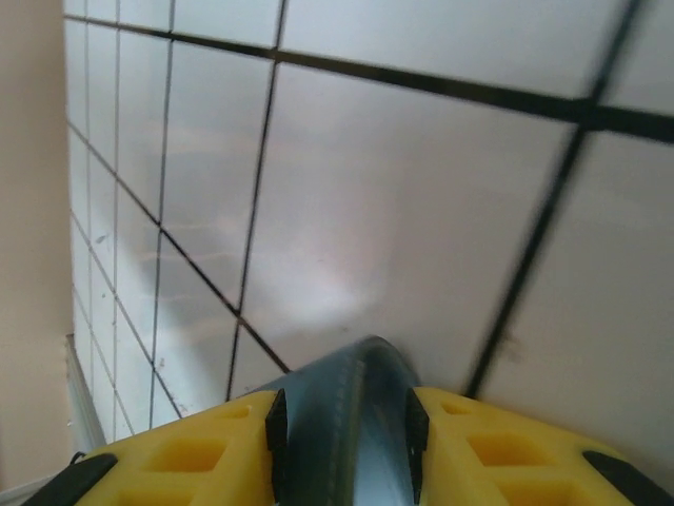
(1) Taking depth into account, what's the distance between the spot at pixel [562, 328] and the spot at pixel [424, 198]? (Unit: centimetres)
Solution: 3.9
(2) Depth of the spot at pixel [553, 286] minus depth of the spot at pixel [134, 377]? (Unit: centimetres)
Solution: -24.6
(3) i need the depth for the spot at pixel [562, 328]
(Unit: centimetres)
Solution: 7.4
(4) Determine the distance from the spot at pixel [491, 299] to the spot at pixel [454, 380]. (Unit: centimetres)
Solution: 2.1
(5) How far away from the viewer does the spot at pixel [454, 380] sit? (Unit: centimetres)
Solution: 9.3
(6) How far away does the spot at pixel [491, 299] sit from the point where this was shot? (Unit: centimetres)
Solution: 8.4
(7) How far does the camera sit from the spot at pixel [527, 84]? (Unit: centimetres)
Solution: 7.5
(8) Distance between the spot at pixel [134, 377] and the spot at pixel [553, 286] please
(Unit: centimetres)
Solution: 32.7
